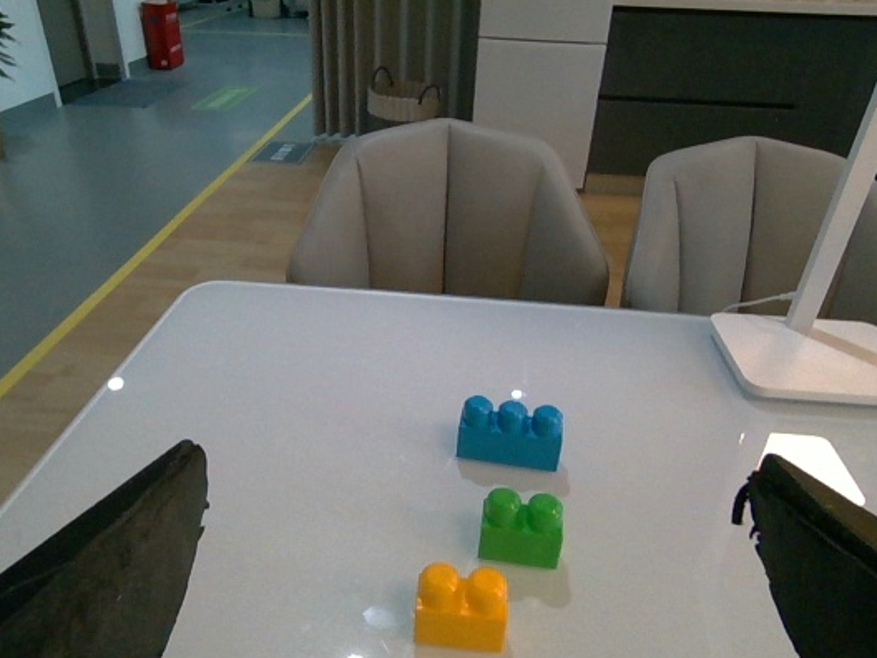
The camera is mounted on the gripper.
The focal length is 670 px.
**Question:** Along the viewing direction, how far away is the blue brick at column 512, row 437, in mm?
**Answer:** The blue brick at column 512, row 437 lies at roughly 597 millimeters from the camera.

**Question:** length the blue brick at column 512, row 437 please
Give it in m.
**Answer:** From one end to the other, the blue brick at column 512, row 437 is roughly 0.092 meters.

